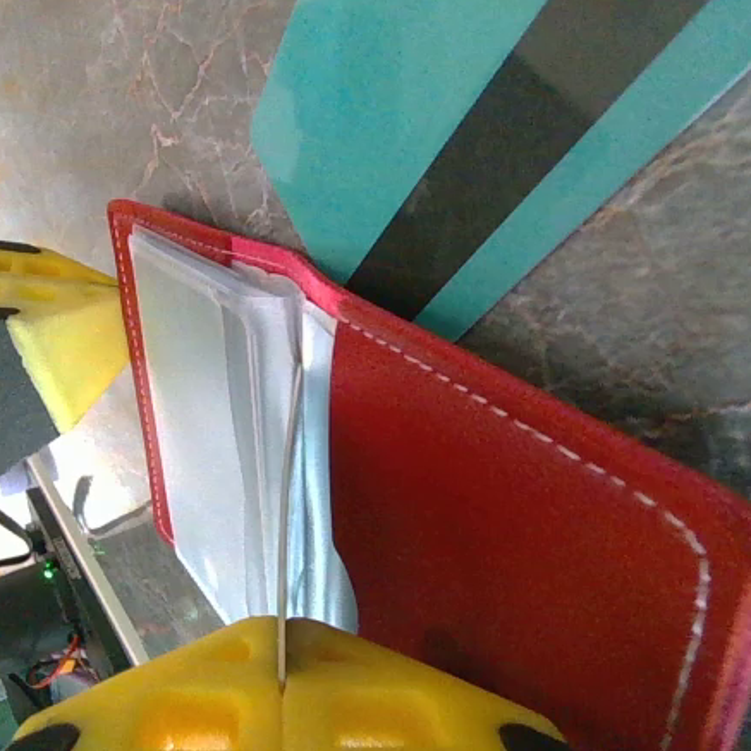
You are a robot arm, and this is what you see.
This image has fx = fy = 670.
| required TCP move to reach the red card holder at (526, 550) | right 2.8 centimeters, up 2.2 centimeters, back 0.5 centimeters |
